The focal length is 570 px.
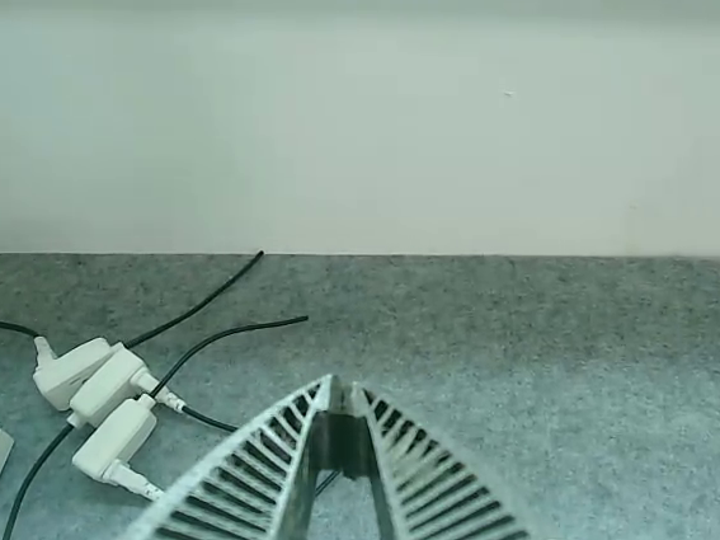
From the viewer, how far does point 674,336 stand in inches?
16.74

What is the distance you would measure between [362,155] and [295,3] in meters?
0.11

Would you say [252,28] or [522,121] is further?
[522,121]

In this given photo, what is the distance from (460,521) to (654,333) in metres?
0.40

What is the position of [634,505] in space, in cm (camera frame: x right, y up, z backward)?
(17.3, -14.8, -35.2)

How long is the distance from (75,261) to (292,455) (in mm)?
439

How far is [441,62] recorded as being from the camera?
0.34m

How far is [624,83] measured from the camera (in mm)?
347

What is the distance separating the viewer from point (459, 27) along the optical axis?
325 mm

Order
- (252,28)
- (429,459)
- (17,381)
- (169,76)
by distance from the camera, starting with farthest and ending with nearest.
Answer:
(17,381) → (169,76) → (252,28) → (429,459)

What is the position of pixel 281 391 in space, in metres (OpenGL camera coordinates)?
(-0.055, -0.086, -0.405)

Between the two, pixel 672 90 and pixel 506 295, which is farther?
pixel 506 295

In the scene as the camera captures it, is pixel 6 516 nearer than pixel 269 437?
No

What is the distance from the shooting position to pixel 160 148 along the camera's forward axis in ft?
1.32

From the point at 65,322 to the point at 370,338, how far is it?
0.757 ft

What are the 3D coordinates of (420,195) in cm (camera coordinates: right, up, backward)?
(4.6, 5.6, -42.6)

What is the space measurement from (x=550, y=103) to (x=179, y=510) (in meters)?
0.34

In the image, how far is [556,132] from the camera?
1.240 ft

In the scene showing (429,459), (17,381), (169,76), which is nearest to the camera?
(429,459)

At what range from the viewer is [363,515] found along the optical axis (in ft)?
1.16

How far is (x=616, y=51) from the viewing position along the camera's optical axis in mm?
331

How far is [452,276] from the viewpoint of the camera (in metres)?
0.46

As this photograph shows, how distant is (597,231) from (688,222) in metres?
0.07
